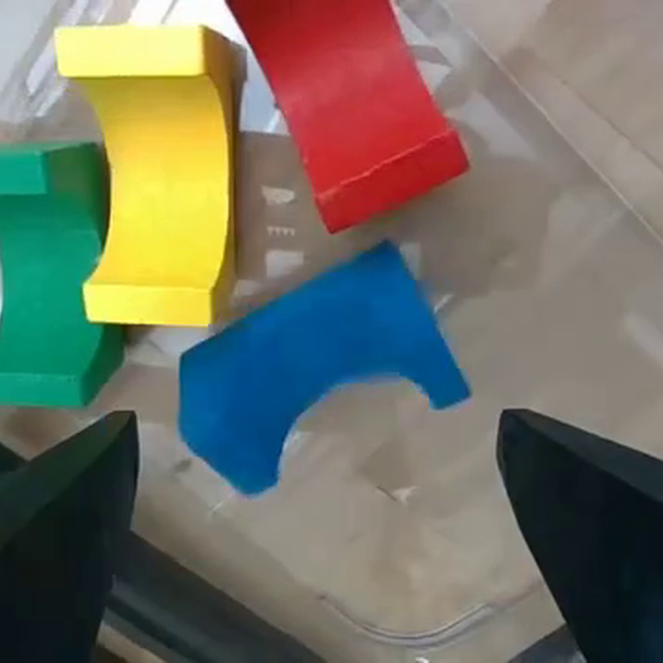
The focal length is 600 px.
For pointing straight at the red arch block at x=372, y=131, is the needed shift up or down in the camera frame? To line up on the red arch block at x=372, y=131, the camera view shows the gripper should go up.
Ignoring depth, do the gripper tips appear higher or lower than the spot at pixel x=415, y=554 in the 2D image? The gripper tips are higher in the 2D image.
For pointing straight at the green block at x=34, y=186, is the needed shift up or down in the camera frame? To line up on the green block at x=34, y=186, the camera view shows the gripper should go up.
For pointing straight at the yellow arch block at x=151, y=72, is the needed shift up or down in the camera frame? To line up on the yellow arch block at x=151, y=72, the camera view shows the gripper should go up.
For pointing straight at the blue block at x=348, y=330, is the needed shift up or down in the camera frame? To line up on the blue block at x=348, y=330, the camera view shows the gripper should go up.
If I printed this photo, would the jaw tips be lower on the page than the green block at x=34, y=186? Yes.
